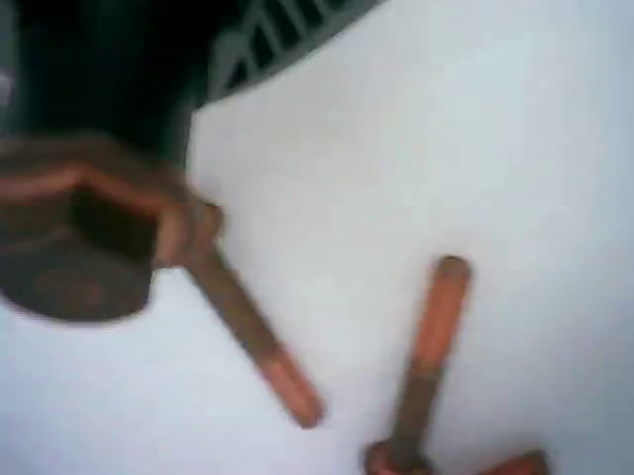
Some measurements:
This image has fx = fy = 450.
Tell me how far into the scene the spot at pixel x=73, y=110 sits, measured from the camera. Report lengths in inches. approximately 2.1 inches
